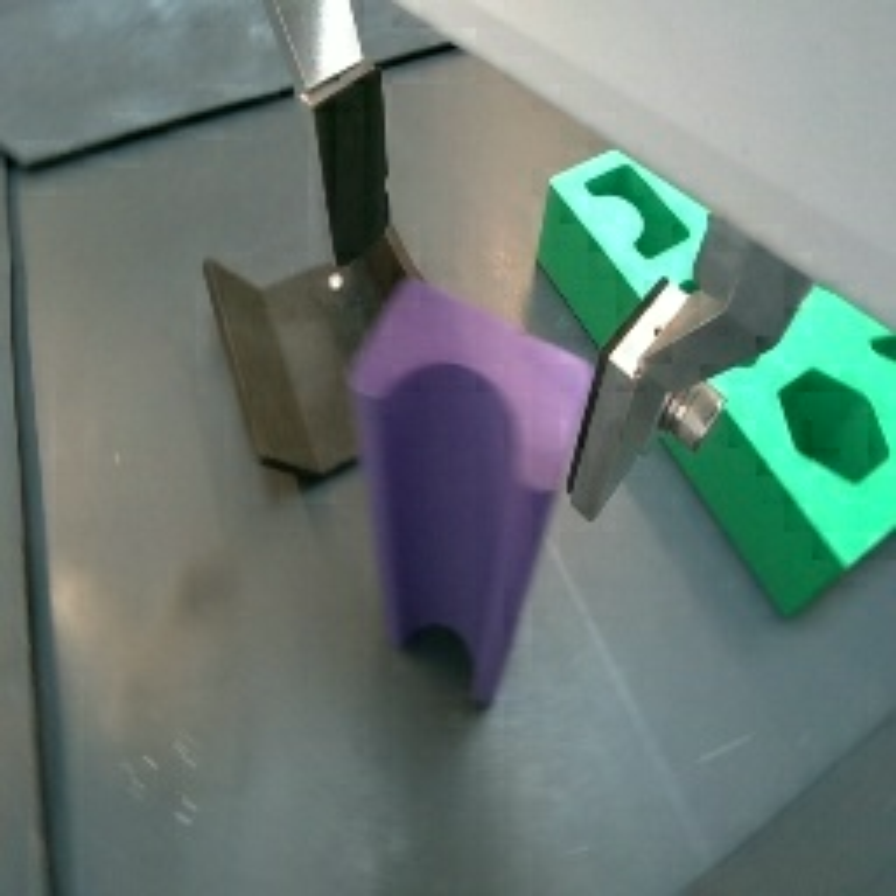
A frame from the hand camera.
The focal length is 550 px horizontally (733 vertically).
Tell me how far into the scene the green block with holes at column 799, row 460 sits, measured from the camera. roughly 259 mm
